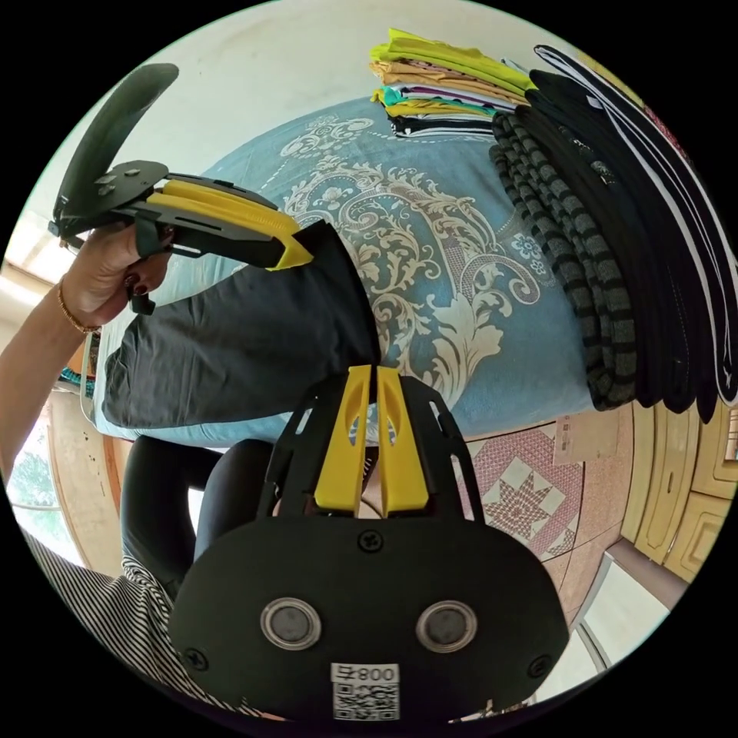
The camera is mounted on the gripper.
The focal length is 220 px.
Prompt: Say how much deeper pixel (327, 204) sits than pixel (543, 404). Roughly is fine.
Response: 9 centimeters

